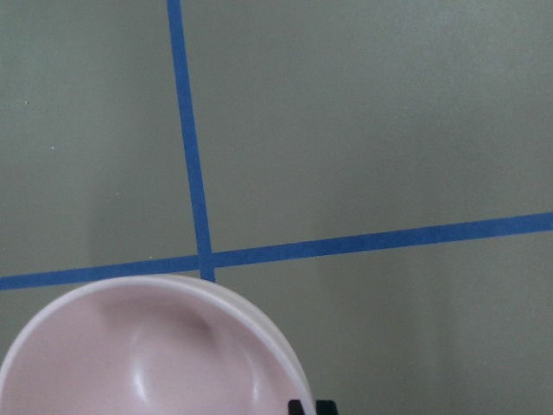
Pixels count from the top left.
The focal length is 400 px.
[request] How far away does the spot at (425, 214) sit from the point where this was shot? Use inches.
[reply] 9.2
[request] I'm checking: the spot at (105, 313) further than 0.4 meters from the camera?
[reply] no
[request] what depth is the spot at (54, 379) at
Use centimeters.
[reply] 18.2
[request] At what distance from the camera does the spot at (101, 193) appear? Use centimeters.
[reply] 28.3
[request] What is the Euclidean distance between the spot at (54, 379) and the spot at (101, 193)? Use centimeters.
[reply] 13.6
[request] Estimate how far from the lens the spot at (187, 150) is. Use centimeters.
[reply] 26.9
